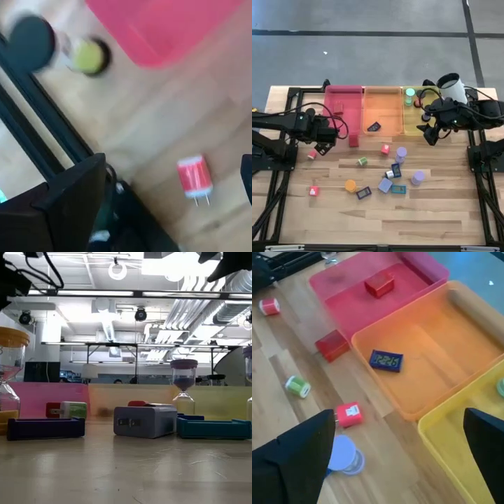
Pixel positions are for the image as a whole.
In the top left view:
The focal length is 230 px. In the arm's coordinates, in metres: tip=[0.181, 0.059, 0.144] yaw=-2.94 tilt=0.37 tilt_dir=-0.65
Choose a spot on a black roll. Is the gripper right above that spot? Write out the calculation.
Black roll: at (32, 42)
Spot straight below the gripper: (194, 135)
Gap right in the picture ≈ -0.120 m
Gap up in the picture ≈ 0.083 m
Picture right, in the arm's axes = (cos(yaw), sin(yaw)) = (cos(-2.94), sin(-2.94)) = (-0.980, -0.200)
Picture up, in the arm's axes = (-sin(yaw), cos(yaw)) = (0.200, -0.980)
Move = gap right · picture right + gap up · picture up = -0.120 · (-0.980, -0.200) + 0.083 · (0.200, -0.980) = (0.134, -0.057) m
New position = tip + move = (0.181, 0.059) + (0.134, -0.057) = (0.315, 0.002) m
Distance to move = √(0.134² + (-0.057)²) = 0.146 m
Lined up (within 0.02 m)? 0.146 ≥ 0.02, so no
